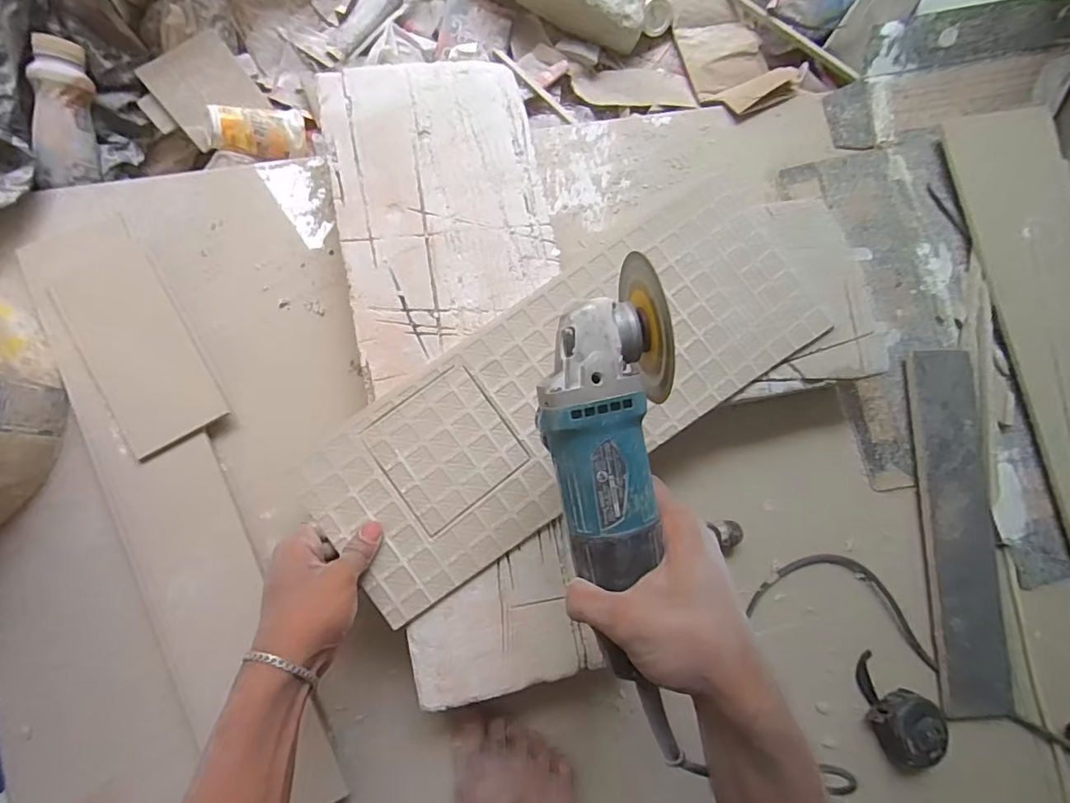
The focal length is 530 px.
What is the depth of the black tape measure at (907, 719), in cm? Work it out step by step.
Edge pixels: (865, 650), (932, 767)
Actual size ≈ 14.0 cm
Apparent size = √((932 - 865)² + (767 - 650)²) = 135 px
Depth = focal length × actual size / apparent size = 530 × 14.0 / 135 = 55.0 cm
